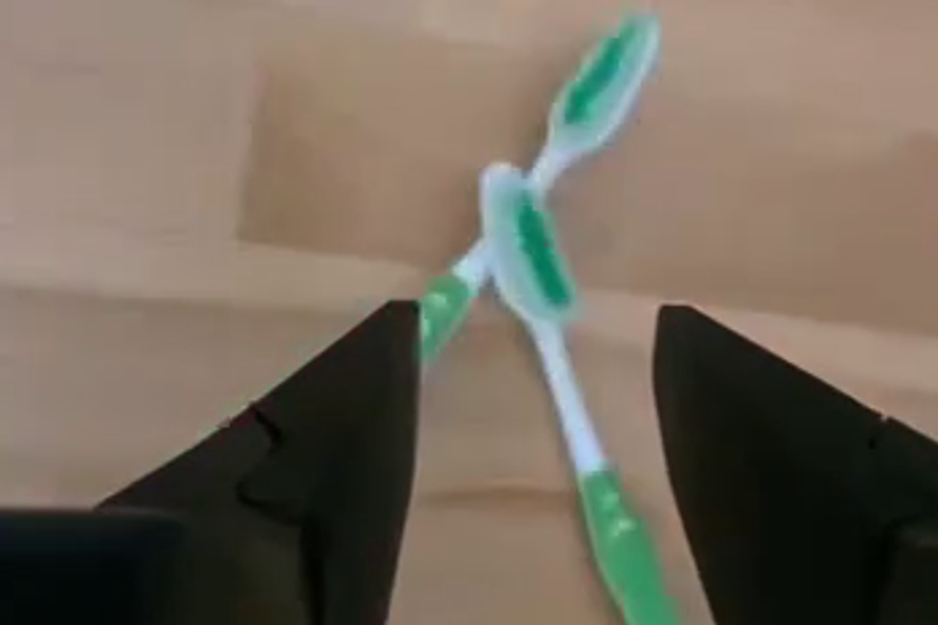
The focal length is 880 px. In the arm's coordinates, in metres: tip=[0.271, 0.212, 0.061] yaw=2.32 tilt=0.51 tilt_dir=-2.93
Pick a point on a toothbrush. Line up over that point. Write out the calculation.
Toothbrush: at (528, 261)
Spot straight below the gripper: (415, 311)
Error right in the picture ≈ 0.022 m
Error up in the picture ≈ 0.010 m
Picture right, in the arm's axes = (cos(yaw), sin(yaw)) = (cos(2.32), sin(2.32)) = (-0.681, 0.732)
Picture up, in the arm's axes = (-sin(yaw), cos(yaw)) = (-0.732, -0.681)
Move = error right × picture right + error up × picture up = 0.022 × (-0.681, 0.732) + 0.010 × (-0.732, -0.681) = (-0.022, 0.009) m
Target = tip + move = (0.271, 0.212) + (-0.022, 0.009) = (0.249, 0.221) m
Distance to move = √((-0.022)² + 0.009²) = 0.024 m
Already lined up (within 0.02 m)? 0.024 ≥ 0.02, so no
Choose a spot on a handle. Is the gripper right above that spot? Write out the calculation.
Handle: at (628, 566)
Spot straight below the gripper: (415, 311)
Error right in the picture ≈ 0.044 m
Error up in the picture ≈ -0.051 m
Picture right, in the arm's axes = (cos(yaw), sin(yaw)) = (cos(2.32), sin(2.32)) = (-0.681, 0.732)
Picture up, in the arm's axes = (-sin(yaw), cos(yaw)) = (-0.732, -0.681)
Move = error right × picture right + error up × picture up = 0.044 × (-0.681, 0.732) + (-0.051) × (-0.732, -0.681) = (0.007, 0.067) m
Target = tip + move = (0.271, 0.212) + (0.007, 0.067) = (0.278, 0.279) m
Distance to move = √(0.007² + 0.067²) = 0.067 m
Lined up (within 0.02 m)? 0.067 ≥ 0.02, so no
